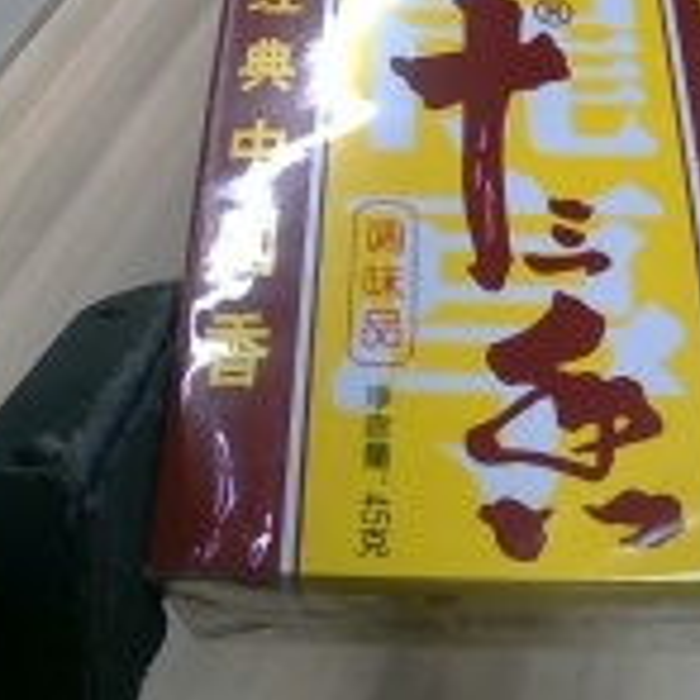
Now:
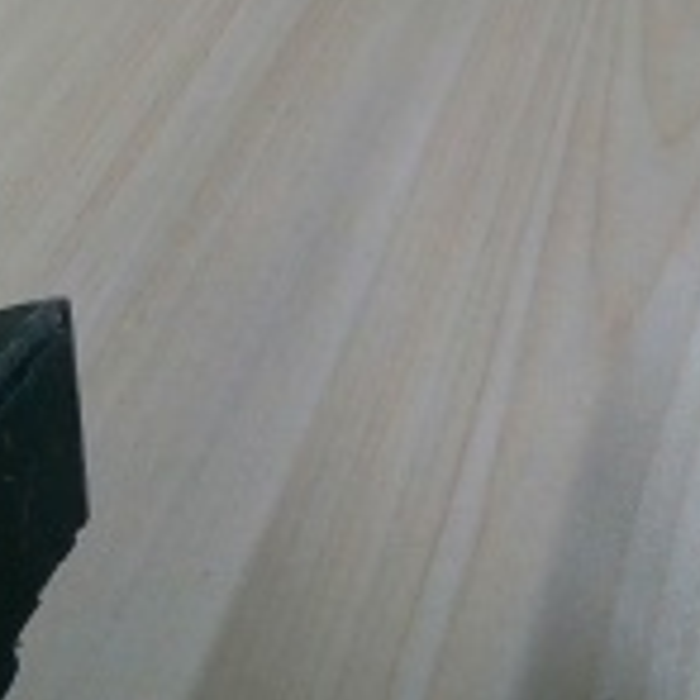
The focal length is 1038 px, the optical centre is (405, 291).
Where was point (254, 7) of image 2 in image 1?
hidden
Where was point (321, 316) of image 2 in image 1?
hidden
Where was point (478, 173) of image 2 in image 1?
hidden
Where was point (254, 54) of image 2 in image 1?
hidden
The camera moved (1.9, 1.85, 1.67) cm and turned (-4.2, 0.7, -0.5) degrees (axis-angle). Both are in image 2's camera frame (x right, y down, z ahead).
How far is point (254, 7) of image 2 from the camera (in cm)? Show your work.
Match in image 1: hidden, so can't triangulate
Depth ≈ 18.6 cm
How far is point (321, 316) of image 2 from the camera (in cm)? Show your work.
Match in image 1: hidden, so can't triangulate
Depth ≈ 15.5 cm
